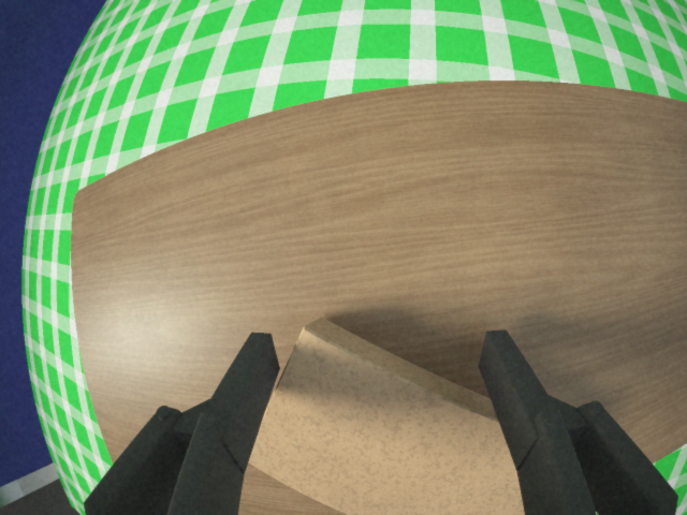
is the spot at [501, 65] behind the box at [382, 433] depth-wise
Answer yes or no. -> yes
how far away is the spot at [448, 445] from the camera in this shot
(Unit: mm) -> 90 mm
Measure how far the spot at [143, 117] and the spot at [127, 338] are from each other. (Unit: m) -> 0.141 m
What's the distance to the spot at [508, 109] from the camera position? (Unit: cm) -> 11.5 cm
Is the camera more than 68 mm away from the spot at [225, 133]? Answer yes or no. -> yes
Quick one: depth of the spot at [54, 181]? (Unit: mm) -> 189 mm
